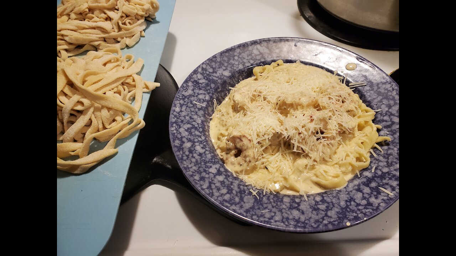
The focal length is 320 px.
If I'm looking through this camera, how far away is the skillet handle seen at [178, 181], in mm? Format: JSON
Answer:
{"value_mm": 376}
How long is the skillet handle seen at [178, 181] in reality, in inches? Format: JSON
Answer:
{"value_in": 5.5}
